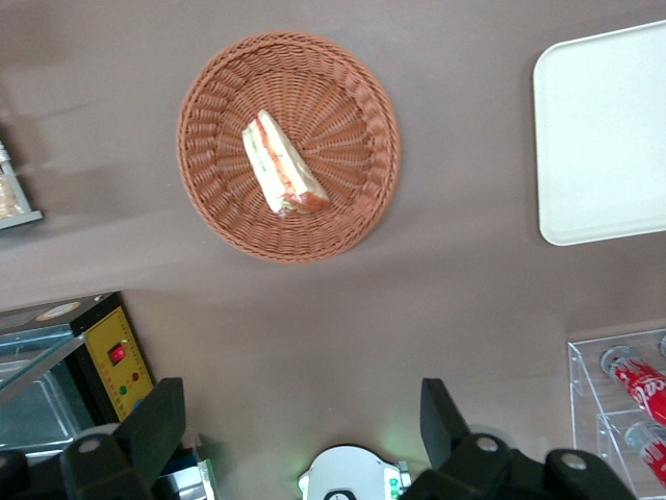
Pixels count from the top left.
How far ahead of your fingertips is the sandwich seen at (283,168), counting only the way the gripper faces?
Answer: 34.9 centimetres.
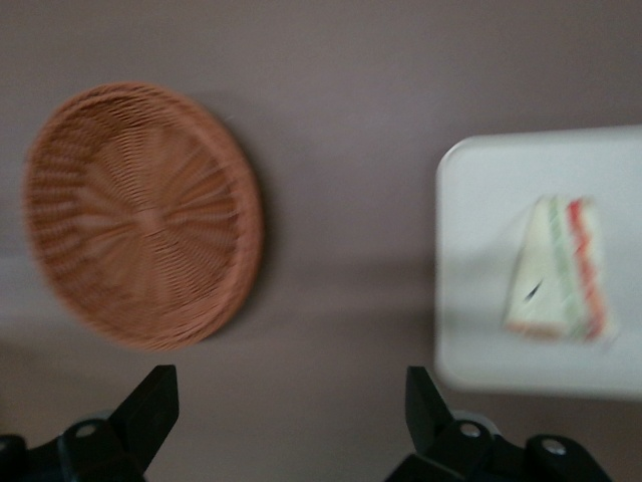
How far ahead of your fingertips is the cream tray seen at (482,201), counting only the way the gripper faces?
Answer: 24.8 centimetres.
